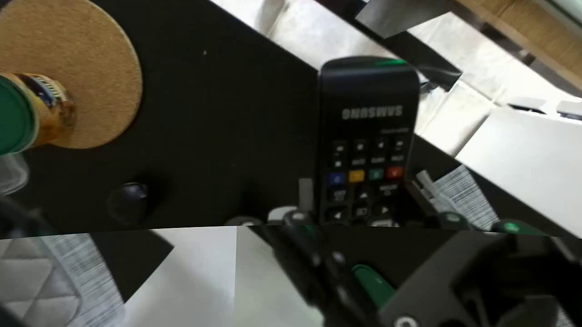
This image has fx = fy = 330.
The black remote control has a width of 40 mm.
